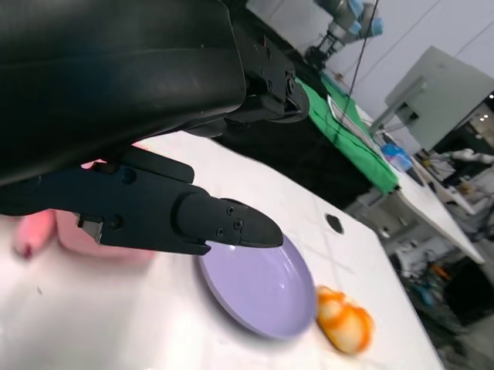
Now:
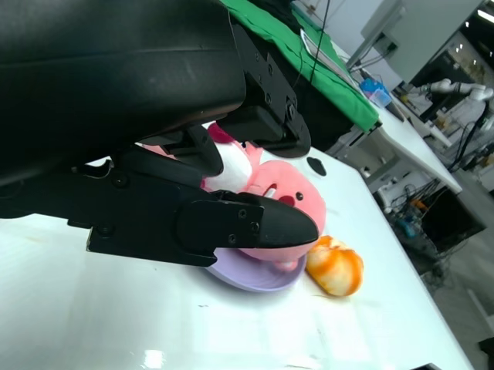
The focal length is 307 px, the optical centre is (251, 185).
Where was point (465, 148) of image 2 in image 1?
[489, 218]
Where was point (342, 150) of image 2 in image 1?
[360, 209]
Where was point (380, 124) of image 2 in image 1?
[399, 188]
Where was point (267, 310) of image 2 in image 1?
[278, 357]
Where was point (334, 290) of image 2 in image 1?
[343, 346]
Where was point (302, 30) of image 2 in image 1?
[329, 96]
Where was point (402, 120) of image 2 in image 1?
[422, 185]
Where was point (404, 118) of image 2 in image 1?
[425, 183]
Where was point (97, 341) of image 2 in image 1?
[129, 361]
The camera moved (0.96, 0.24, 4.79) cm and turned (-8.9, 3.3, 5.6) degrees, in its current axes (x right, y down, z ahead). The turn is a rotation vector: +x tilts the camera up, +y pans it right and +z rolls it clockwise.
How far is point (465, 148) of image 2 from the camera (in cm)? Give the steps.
Same point in image 1: (489, 218)
Lens distortion: small
Without the rotation = (489, 218) rotated by (8.9, -3.3, -5.6) degrees = (462, 148)
Shift in x = 462 - 465 = -3 px, too small to triangulate
Depth ~ 222.7 cm
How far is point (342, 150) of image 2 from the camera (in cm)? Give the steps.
Same point in image 1: (360, 209)
Lens distortion: small
Without the rotation = (360, 209) rotated by (8.9, -3.3, -5.6) degrees = (340, 152)
Shift in x = 340 - 342 = -2 px, too small to triangulate
Depth ~ 110.6 cm
